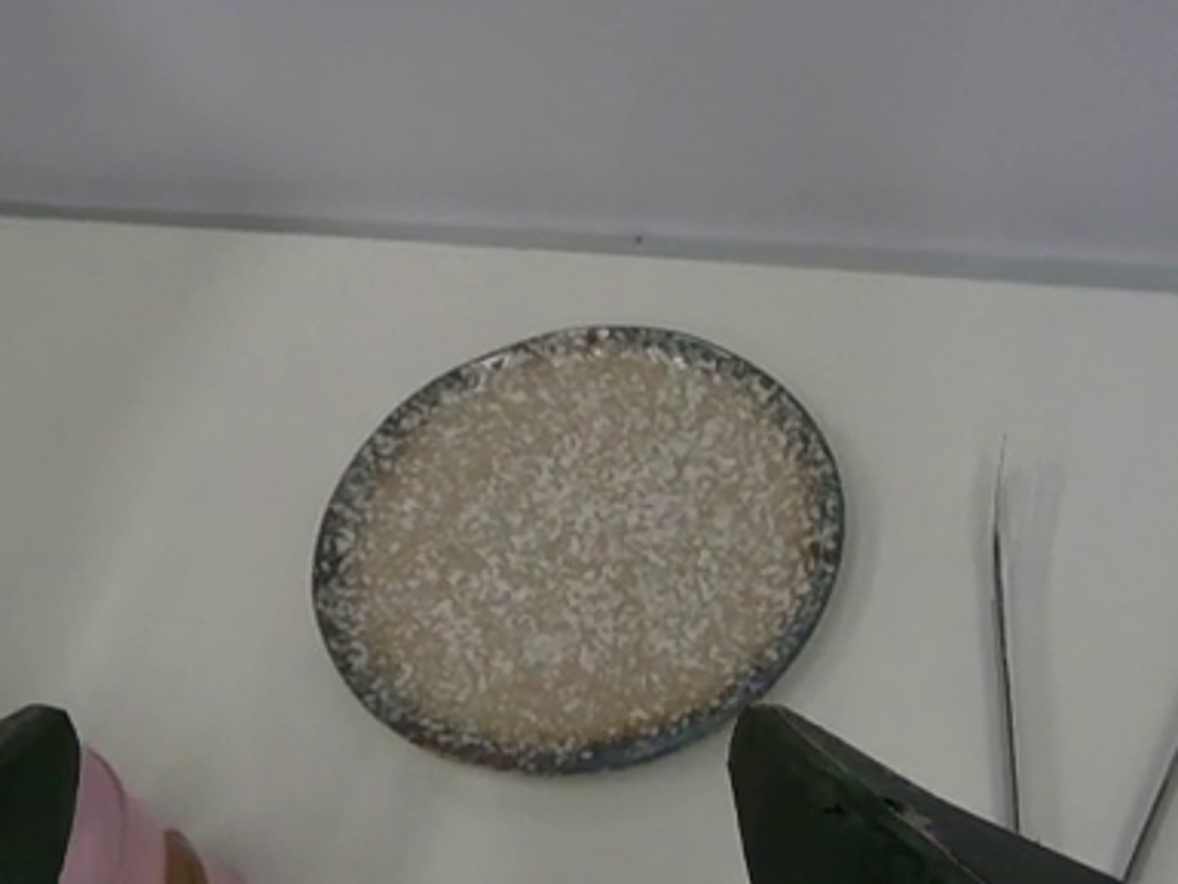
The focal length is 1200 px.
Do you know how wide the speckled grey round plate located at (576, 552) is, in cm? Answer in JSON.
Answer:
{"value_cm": 27.2}
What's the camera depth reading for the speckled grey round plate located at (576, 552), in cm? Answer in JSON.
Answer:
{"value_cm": 62.7}
